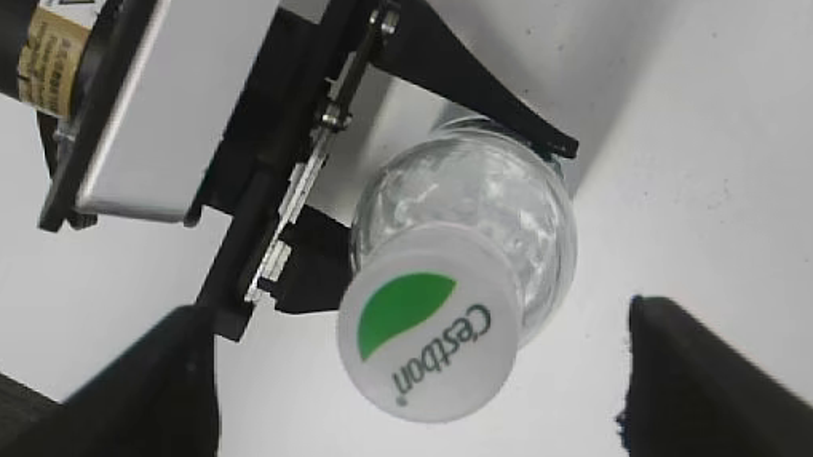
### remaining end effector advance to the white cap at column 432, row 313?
About 0.9 centimetres.

